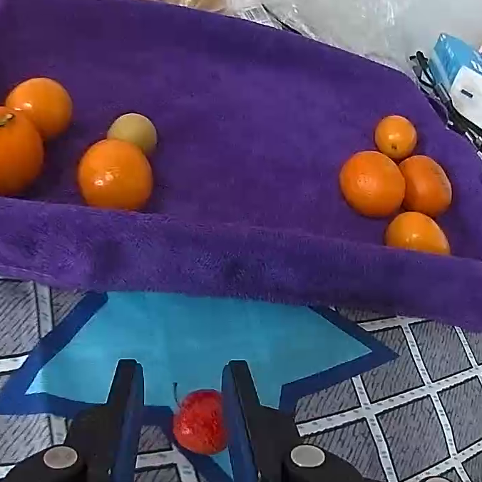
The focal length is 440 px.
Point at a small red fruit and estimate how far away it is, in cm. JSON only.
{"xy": [201, 421], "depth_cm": 13.6}
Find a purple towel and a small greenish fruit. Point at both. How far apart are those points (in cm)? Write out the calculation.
Purple towel: pixel (224, 81), depth ≈ 28.5 cm
Small greenish fruit: pixel (133, 132), depth ≈ 20.0 cm
Gap across the image ≈ 8.3 cm
Depth gap = 28.5 − 20.0 = 8.5 cm
Total distance = √(gap across the image² + depth gap²) = √(8.3² + 8.5²) = 11.9 cm
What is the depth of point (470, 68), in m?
0.368
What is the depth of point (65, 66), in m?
0.252
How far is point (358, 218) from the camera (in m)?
0.234
